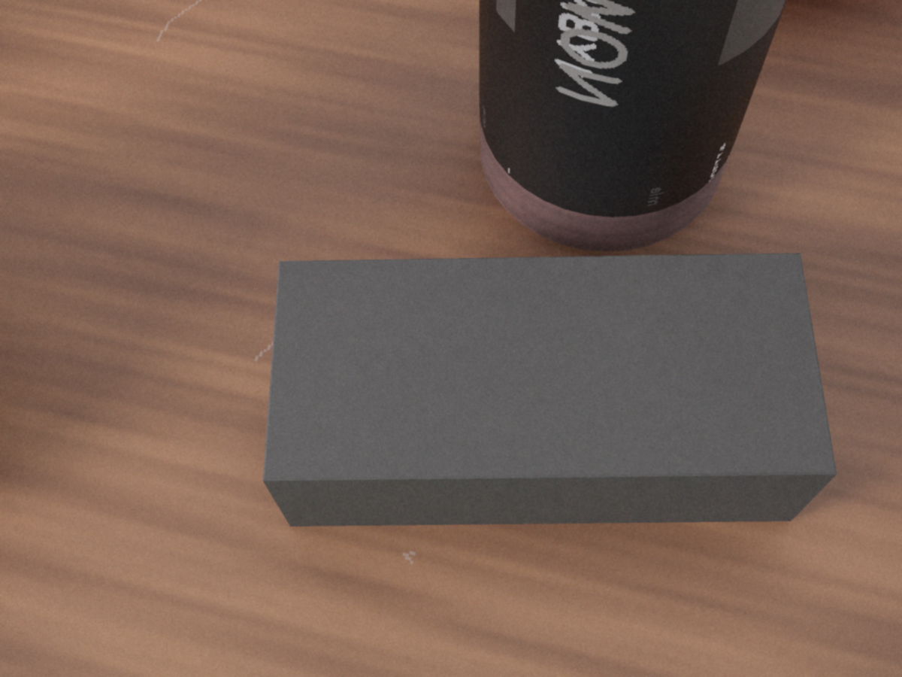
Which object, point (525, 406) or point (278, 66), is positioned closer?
point (525, 406)

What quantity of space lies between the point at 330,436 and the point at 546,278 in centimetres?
5.1

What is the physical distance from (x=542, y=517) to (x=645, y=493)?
0.078ft

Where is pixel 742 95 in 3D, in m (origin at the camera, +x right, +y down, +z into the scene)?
(0.056, -0.047, 0.205)

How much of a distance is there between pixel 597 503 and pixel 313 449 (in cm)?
5.5

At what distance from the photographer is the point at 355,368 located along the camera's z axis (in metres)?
0.196

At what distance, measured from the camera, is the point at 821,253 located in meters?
0.240

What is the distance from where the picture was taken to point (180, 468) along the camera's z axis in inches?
8.74

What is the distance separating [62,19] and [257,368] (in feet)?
0.373

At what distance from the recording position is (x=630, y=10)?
17.2cm

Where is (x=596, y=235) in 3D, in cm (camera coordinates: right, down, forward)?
(3.2, -2.3, 23.5)

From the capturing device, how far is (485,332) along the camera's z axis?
199 millimetres

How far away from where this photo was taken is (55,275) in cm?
24.2

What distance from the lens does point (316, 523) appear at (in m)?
0.213

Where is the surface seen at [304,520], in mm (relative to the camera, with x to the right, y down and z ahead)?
(-29, 36, 211)

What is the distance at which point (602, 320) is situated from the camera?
19.9 cm

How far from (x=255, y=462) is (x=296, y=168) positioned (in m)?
0.073

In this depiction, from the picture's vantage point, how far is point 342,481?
7.43 inches

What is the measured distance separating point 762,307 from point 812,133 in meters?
0.074
